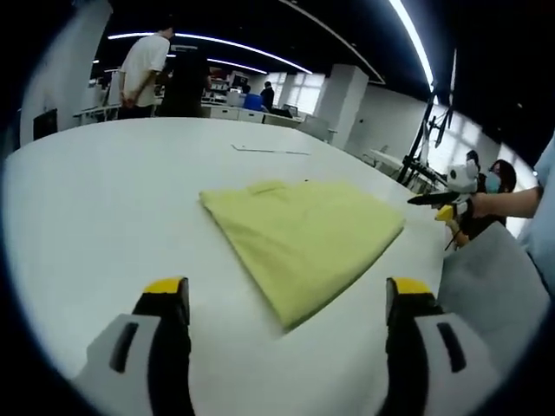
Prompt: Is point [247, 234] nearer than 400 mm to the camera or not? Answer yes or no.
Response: Yes

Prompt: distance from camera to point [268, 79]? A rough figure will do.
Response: 6116 mm

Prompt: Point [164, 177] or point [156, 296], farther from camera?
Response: Point [164, 177]

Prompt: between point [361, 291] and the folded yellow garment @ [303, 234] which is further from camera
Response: The folded yellow garment @ [303, 234]

